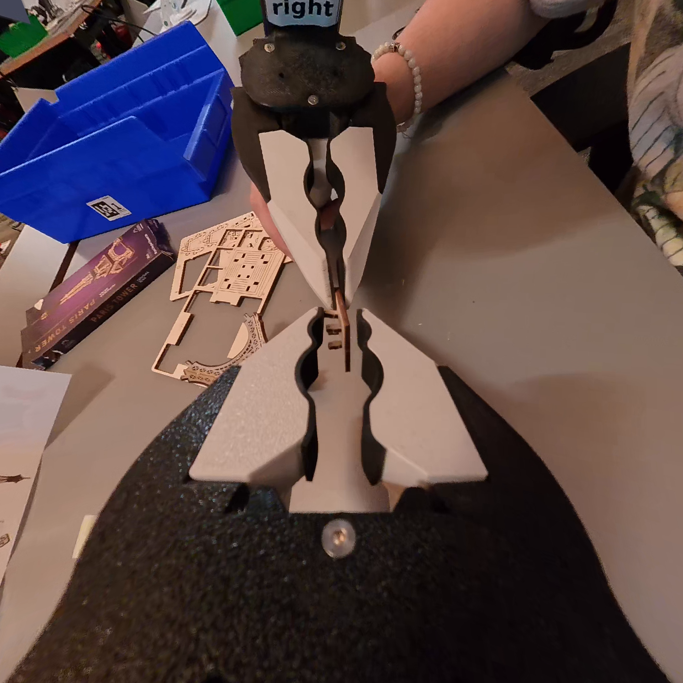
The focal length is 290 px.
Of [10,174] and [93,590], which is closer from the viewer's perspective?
[93,590]

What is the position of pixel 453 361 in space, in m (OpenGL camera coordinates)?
(0.072, -0.013, -0.184)

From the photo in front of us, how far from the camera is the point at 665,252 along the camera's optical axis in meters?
0.181

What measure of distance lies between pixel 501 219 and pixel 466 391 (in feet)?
0.624

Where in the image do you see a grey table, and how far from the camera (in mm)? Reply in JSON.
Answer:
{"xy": [517, 295], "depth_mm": 190}

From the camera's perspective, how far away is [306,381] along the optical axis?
0.101 m

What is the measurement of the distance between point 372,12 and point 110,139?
1.471 feet

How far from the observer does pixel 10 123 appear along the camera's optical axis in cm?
249.0

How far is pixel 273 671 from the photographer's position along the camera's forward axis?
3.7 centimetres

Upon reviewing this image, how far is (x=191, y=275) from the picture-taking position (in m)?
0.306

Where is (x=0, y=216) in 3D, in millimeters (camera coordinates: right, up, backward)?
(-3374, 1236, -2832)

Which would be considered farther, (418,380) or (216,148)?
(216,148)

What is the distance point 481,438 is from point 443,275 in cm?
16.5

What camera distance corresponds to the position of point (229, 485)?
6.2cm

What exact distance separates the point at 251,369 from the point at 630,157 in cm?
42.4

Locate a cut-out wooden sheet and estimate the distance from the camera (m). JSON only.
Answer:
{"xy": [225, 288], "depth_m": 0.276}

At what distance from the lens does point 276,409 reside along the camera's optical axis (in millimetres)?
80

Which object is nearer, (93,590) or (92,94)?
(93,590)

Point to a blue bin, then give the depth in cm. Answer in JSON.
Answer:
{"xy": [111, 147], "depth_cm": 28.9}

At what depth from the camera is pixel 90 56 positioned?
233.5 cm
